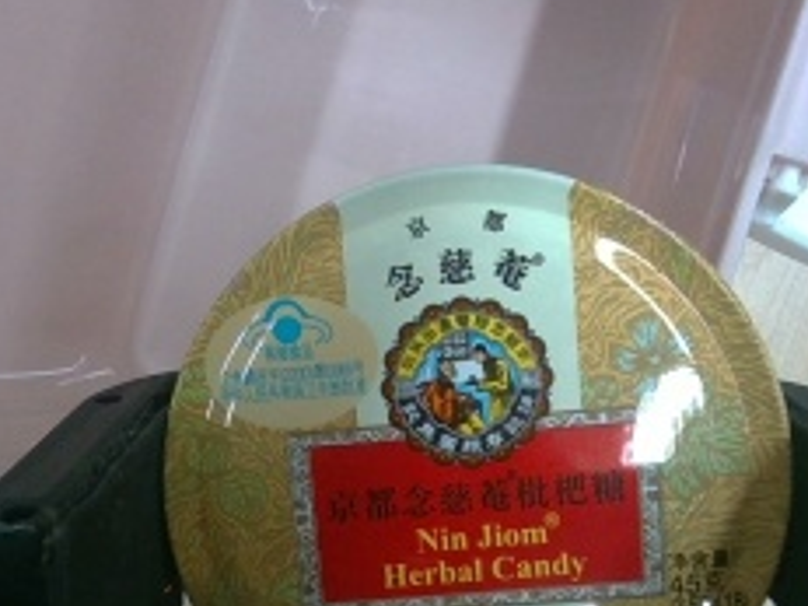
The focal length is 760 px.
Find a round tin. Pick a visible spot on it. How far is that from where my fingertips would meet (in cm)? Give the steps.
Where the fingertips would meet: pixel (456, 450), depth ~ 11.4 cm
Round tin: pixel (477, 453), depth ~ 8.2 cm
Ahead = object depth - fingertip depth = 8.2 - 11.4 = -3.2 cm
Right of the fingertips ~ 0.0 cm
Down from the fingertips ~ -0.2 cm
Distance = sqrt(ahead**2 + right**2 + down**2) = sqrt((-3.2)**2 + 0.0**2 + (-0.2)**2) = 3.2 cm
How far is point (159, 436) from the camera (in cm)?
8.6
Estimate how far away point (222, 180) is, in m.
0.25
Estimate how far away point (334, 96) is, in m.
0.25
